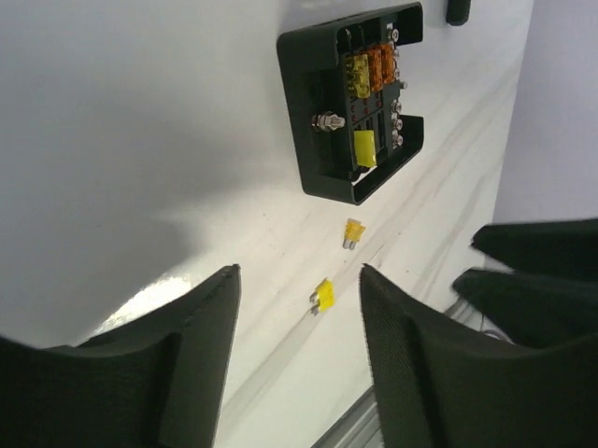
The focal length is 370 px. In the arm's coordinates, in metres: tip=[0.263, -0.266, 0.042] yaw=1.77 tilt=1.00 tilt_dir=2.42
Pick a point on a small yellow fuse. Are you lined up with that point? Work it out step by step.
Small yellow fuse: pixel (322, 299)
Spot straight below the gripper: (227, 248)
Error right in the picture ≈ 0.072 m
Error up in the picture ≈ -0.059 m
Picture right, in the arm's axes = (cos(yaw), sin(yaw)) = (cos(1.77), sin(1.77)) = (-0.198, 0.980)
Picture up, in the arm's axes = (-sin(yaw), cos(yaw)) = (-0.980, -0.198)
Move = error right · picture right + error up · picture up = 0.072 · (-0.198, 0.980) + (-0.059) · (-0.980, -0.198) = (0.044, 0.082) m
Goal = tip + move = (0.263, -0.266) + (0.044, 0.082) = (0.307, -0.184) m
Distance to move = √(0.044² + 0.082²) = 0.093 m
Lined up (within 0.02 m)? 0.093 ≥ 0.02, so no
